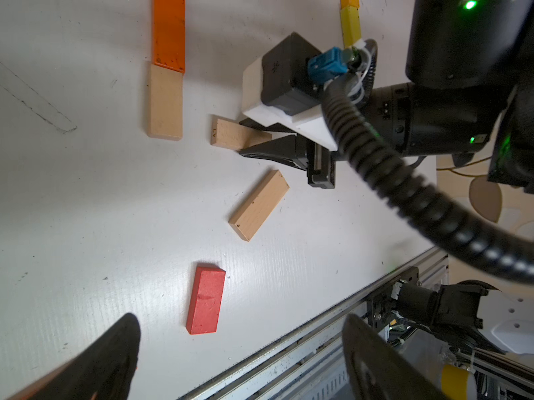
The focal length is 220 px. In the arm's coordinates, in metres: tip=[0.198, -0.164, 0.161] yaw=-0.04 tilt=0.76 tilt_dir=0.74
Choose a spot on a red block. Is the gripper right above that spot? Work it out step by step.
Red block: at (203, 313)
Going straight down, the gripper lands at: (157, 259)
Gap right in the picture ≈ 0.042 m
Gap up in the picture ≈ -0.054 m
Picture right, in the arm's axes = (cos(yaw), sin(yaw)) = (cos(-0.04), sin(-0.04)) = (0.999, -0.040)
Picture up, in the arm's axes = (-sin(yaw), cos(yaw)) = (0.040, 0.999)
Move = gap right × picture right + gap up × picture up = 0.042 × (0.999, -0.040) + (-0.054) × (0.040, 0.999) = (0.040, -0.056) m
Target = tip + move = (0.198, -0.164) + (0.040, -0.056) = (0.238, -0.220) m
Distance to move = √(0.040² + (-0.056)²) = 0.069 m
Lined up (within 0.02 m)? 0.069 ≥ 0.02, so no
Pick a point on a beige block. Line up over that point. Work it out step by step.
Beige block: at (166, 79)
Going straight down, the gripper lands at: (157, 259)
Gap right in the picture ≈ 0.002 m
Gap up in the picture ≈ 0.157 m
Picture right, in the arm's axes = (cos(yaw), sin(yaw)) = (cos(-0.04), sin(-0.04)) = (0.999, -0.040)
Picture up, in the arm's axes = (-sin(yaw), cos(yaw)) = (0.040, 0.999)
Move = gap right × picture right + gap up × picture up = 0.002 × (0.999, -0.040) + 0.157 × (0.040, 0.999) = (0.008, 0.157) m
Target = tip + move = (0.198, -0.164) + (0.008, 0.157) = (0.206, -0.007) m
Distance to move = √(0.008² + 0.157²) = 0.157 m
Lined up before the move (within 0.02 m)? 0.157 ≥ 0.02, so no
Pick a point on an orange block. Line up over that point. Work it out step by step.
Orange block: at (168, 24)
Going straight down, the gripper lands at: (157, 259)
Gap right in the picture ≈ 0.003 m
Gap up in the picture ≈ 0.206 m
Picture right, in the arm's axes = (cos(yaw), sin(yaw)) = (cos(-0.04), sin(-0.04)) = (0.999, -0.040)
Picture up, in the arm's axes = (-sin(yaw), cos(yaw)) = (0.040, 0.999)
Move = gap right × picture right + gap up × picture up = 0.003 × (0.999, -0.040) + 0.206 × (0.040, 0.999) = (0.011, 0.206) m
Target = tip + move = (0.198, -0.164) + (0.011, 0.206) = (0.209, 0.042) m
Distance to move = √(0.011² + 0.206²) = 0.206 m
Lined up before the move (within 0.02 m)? 0.206 ≥ 0.02, so no
